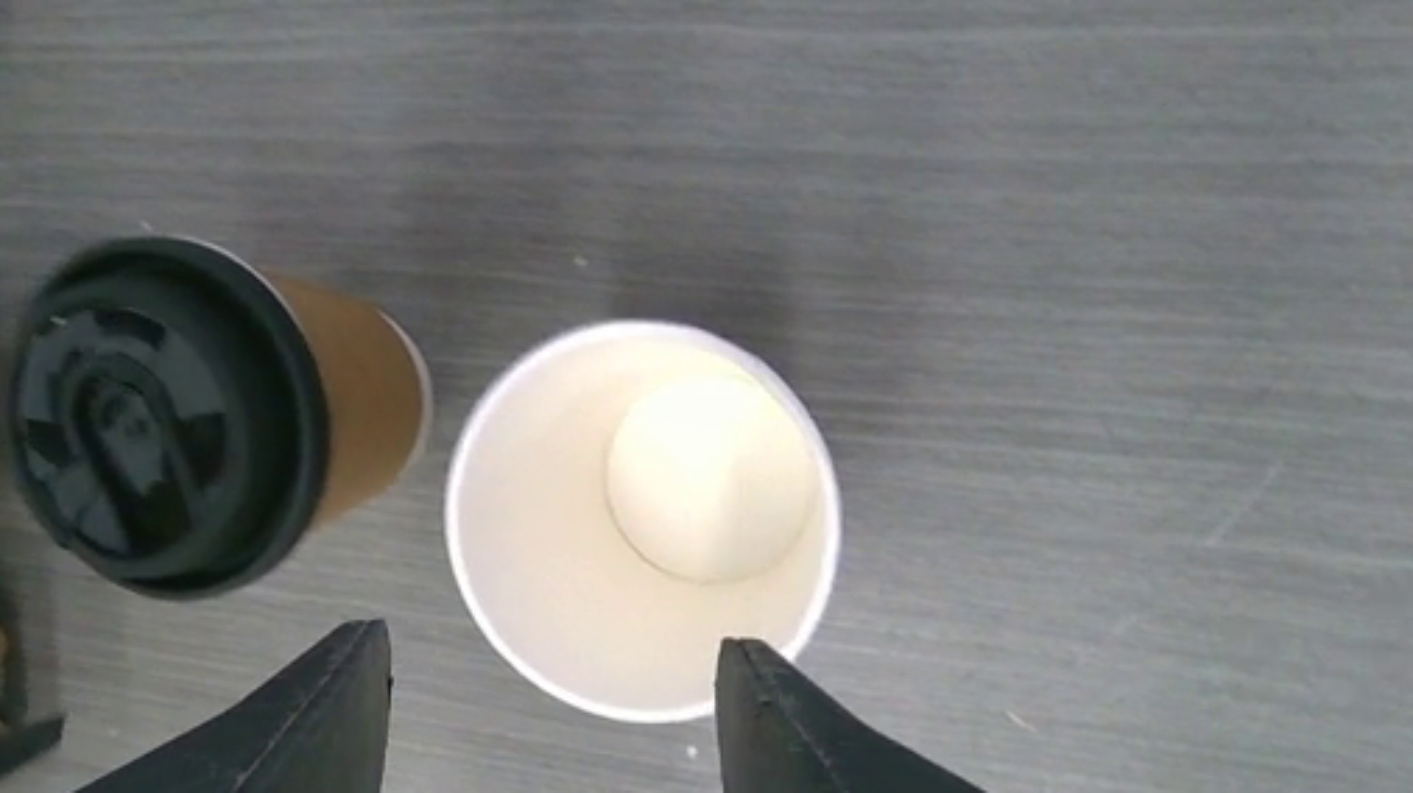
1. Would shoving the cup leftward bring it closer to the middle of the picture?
no
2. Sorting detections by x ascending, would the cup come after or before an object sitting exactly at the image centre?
before
